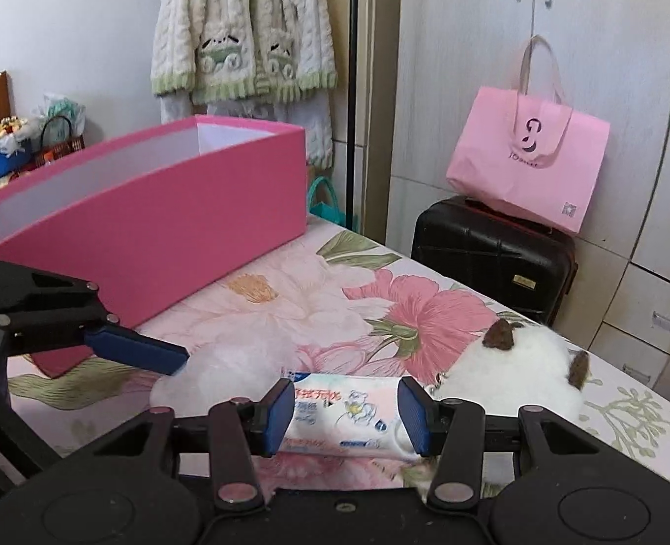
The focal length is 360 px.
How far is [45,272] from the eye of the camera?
0.496 ft

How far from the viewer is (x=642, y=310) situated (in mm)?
680

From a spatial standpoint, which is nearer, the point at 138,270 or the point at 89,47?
the point at 138,270

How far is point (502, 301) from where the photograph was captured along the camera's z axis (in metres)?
0.70

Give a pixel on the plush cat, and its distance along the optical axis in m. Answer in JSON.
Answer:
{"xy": [510, 368], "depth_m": 0.143}

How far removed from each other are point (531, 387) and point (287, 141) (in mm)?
269

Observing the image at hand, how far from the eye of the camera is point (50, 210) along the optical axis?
0.31 meters

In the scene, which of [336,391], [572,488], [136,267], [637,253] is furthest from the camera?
[637,253]

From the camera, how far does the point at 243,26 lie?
82.9 centimetres

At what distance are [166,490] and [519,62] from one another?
0.93 m

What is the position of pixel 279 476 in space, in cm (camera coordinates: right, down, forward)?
(-2.9, 10.2, 16.3)

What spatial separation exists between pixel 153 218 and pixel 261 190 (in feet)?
0.34

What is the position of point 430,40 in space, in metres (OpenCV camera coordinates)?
(0.236, -0.596, 0.777)

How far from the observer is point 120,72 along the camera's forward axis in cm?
114.0

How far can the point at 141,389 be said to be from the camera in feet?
0.67

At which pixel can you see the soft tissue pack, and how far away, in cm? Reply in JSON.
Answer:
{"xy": [344, 415], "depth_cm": 17.3}

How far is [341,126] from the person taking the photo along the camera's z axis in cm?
121.2

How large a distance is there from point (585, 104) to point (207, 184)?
79.4 cm

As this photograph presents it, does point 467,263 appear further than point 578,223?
Yes
